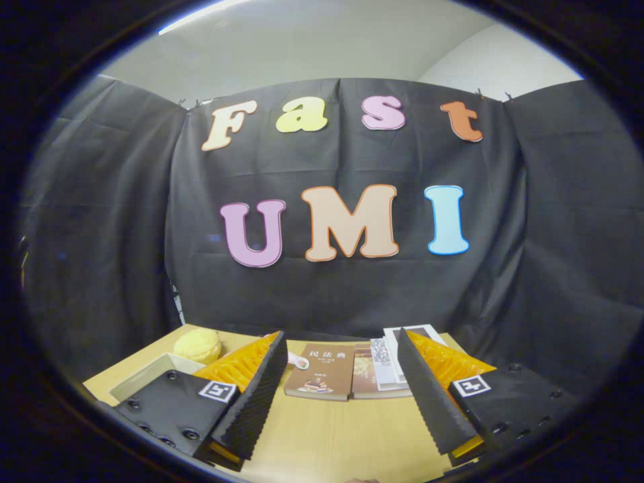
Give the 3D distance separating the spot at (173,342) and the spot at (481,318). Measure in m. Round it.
Around 1.33 meters.

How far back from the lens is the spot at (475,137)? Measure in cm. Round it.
Around 73 centimeters.

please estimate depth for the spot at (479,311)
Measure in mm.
Around 721 millimeters.

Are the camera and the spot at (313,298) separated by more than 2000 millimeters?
No.

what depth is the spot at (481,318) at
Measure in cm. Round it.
Around 71 centimeters.

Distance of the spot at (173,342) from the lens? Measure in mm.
Around 674 millimeters.

